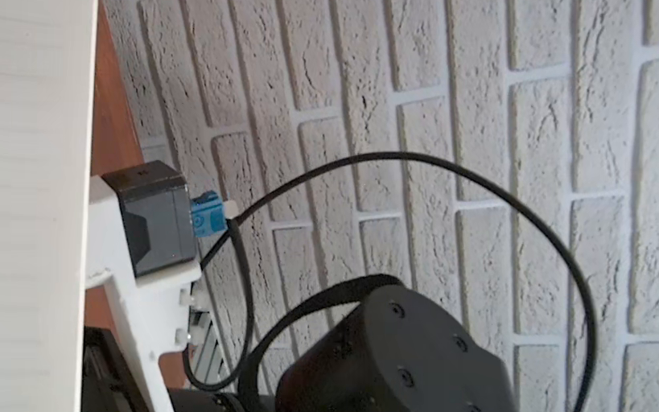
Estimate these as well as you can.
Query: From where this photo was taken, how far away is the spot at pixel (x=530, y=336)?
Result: 65.4 centimeters
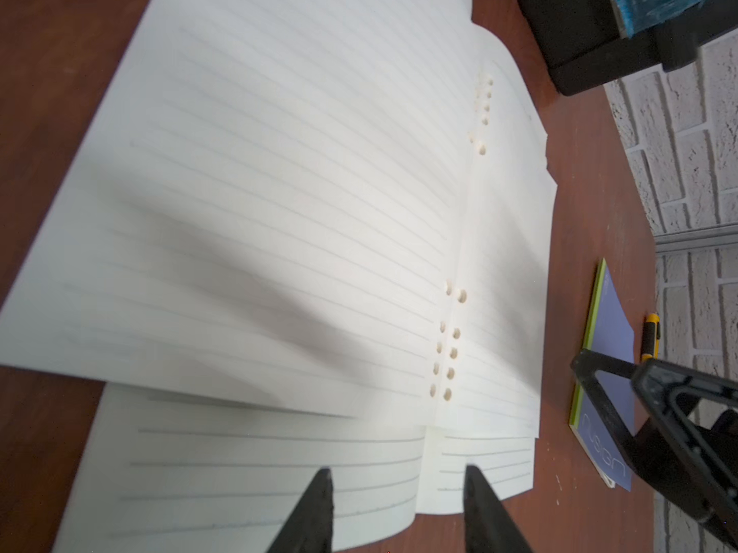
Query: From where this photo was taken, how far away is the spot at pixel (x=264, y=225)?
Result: 12.8 centimeters
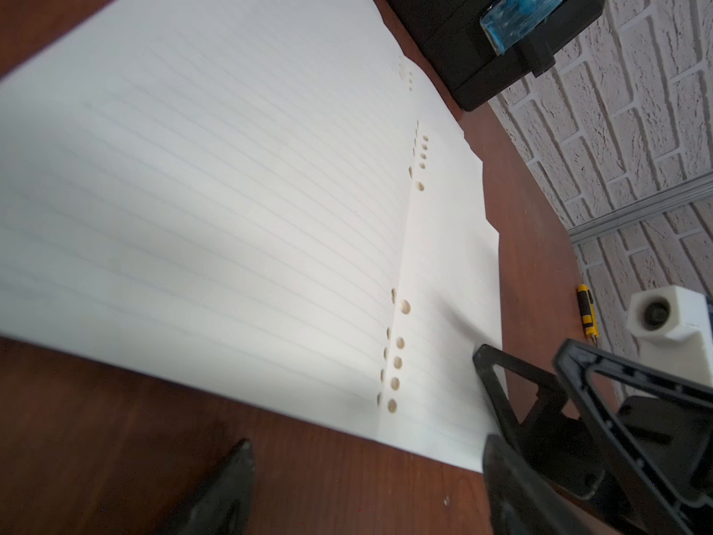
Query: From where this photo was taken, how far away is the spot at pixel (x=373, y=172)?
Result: 19.5 centimeters
